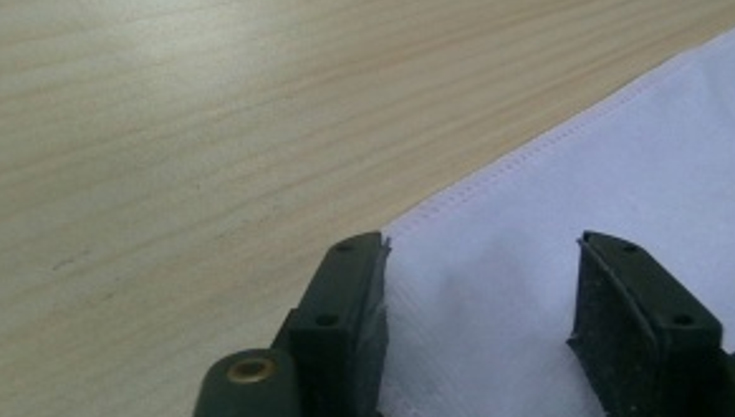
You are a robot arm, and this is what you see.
I need to know: is the cloth seen at (652,178) over 8.8 inches from the camera?
No

